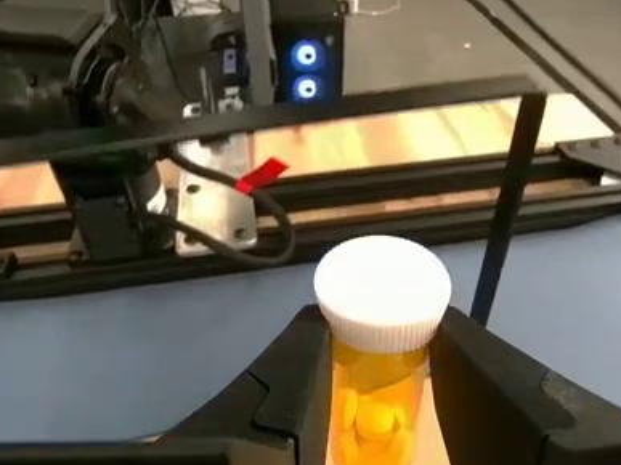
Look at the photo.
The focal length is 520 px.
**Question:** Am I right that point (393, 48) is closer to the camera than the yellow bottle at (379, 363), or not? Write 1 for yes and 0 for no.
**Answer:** 0

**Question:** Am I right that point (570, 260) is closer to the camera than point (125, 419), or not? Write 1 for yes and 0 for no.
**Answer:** 0

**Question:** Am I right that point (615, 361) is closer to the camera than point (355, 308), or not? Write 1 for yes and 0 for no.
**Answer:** 0

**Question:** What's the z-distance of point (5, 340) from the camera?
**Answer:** approximately 11.9 in

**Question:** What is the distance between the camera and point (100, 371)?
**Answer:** approximately 11.2 in

